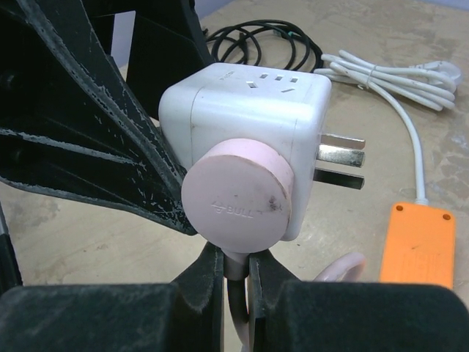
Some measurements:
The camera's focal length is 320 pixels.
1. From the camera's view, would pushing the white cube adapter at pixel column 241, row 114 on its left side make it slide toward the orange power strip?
yes
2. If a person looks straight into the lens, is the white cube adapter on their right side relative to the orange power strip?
yes
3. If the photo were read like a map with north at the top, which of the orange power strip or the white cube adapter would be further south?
the orange power strip
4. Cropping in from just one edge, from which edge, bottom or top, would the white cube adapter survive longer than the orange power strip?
bottom
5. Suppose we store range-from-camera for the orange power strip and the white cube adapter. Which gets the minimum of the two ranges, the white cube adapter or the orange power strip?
the white cube adapter
